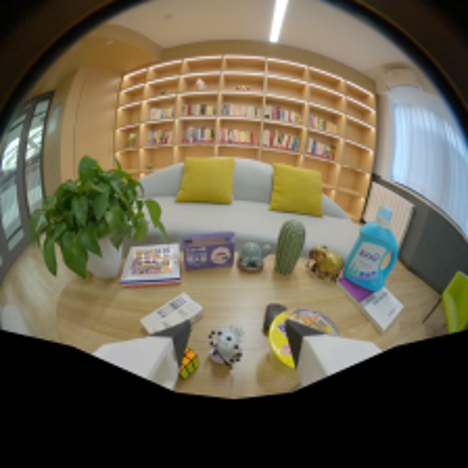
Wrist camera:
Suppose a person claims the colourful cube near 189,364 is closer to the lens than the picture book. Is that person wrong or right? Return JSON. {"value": "right"}
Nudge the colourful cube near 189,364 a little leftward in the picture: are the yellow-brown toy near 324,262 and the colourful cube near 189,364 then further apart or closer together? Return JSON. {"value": "further apart"}
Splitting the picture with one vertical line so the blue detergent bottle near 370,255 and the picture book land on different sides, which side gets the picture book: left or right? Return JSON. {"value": "left"}
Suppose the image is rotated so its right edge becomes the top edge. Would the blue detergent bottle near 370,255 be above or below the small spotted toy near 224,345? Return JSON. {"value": "above"}
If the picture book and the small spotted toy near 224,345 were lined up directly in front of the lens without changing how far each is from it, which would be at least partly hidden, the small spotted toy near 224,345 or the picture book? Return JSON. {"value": "the picture book"}
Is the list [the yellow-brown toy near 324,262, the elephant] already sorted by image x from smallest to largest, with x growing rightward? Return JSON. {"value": "no"}
